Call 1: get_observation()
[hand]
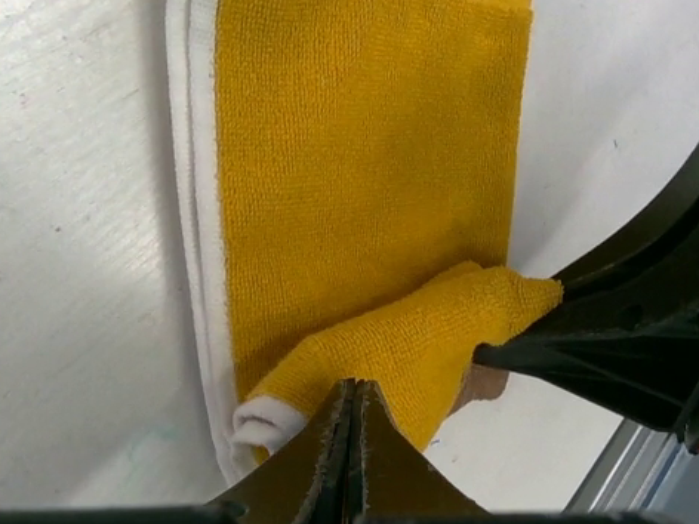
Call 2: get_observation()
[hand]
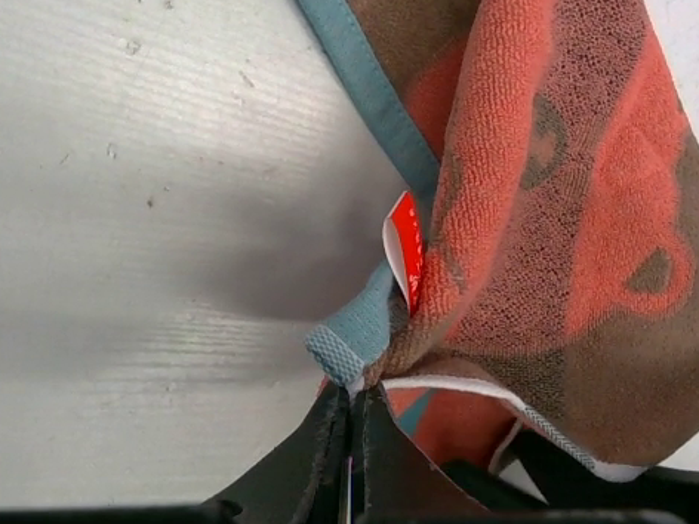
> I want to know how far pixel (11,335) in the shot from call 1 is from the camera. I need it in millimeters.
around 148 mm
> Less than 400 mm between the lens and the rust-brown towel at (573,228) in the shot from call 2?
yes
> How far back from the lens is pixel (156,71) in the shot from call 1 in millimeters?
around 159 mm
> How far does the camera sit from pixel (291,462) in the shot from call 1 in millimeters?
around 91 mm
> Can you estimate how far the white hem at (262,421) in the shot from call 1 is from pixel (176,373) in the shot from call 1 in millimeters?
around 38 mm
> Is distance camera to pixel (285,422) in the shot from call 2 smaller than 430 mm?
yes
